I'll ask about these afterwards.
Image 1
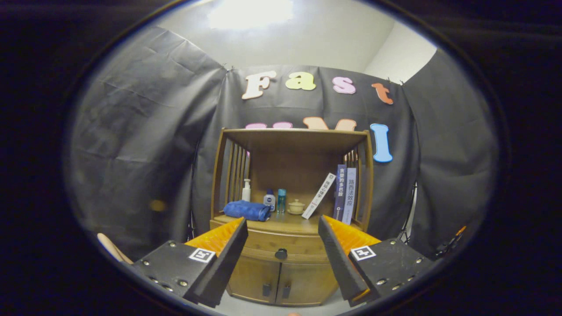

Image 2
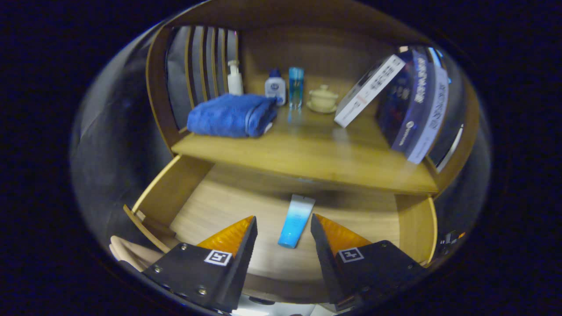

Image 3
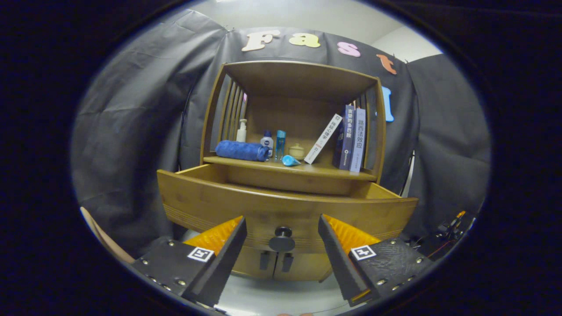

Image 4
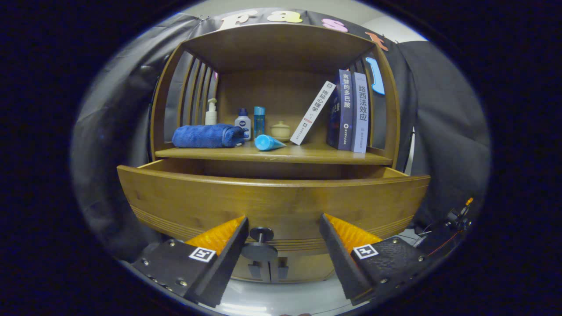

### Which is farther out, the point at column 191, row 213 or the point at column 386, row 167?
The point at column 386, row 167.

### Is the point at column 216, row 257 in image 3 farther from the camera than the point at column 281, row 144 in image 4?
No.

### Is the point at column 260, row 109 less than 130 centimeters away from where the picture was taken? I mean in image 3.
Yes.

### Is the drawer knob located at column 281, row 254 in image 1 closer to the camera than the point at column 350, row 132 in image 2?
No.

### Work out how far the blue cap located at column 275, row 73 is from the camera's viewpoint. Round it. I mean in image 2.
Around 33 centimeters.

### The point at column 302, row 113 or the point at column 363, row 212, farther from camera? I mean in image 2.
The point at column 302, row 113.

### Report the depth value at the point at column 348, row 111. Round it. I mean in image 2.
Around 28 centimeters.

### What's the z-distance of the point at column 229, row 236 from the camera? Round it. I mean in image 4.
Around 10 centimeters.

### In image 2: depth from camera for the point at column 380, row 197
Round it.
Around 27 centimeters.

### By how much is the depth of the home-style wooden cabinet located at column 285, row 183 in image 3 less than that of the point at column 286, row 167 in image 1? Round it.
33 centimeters.

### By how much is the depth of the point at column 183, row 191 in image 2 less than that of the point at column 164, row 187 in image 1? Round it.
32 centimeters.

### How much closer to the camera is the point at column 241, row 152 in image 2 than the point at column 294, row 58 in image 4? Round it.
18 centimeters.

